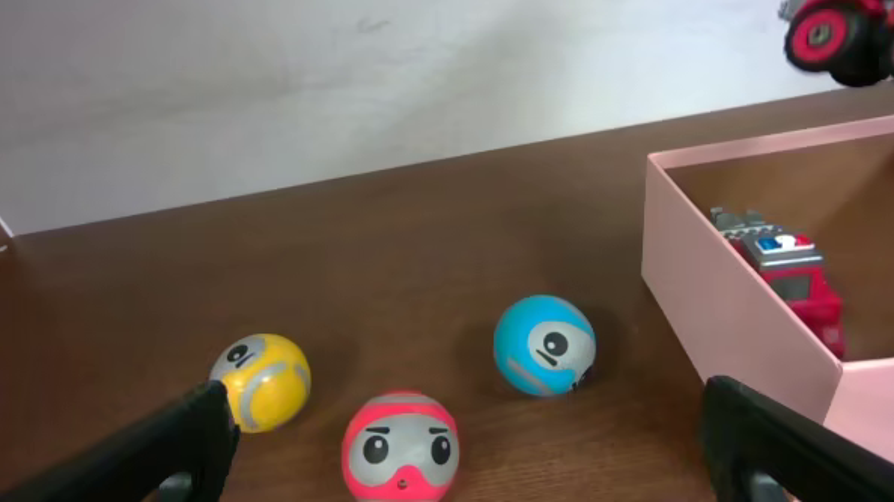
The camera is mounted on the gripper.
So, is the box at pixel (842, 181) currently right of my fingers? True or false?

true

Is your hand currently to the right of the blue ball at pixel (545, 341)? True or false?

false

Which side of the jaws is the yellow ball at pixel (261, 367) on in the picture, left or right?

left

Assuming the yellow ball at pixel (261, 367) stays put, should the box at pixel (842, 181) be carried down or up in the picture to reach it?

down

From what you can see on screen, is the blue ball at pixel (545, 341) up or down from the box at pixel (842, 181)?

down

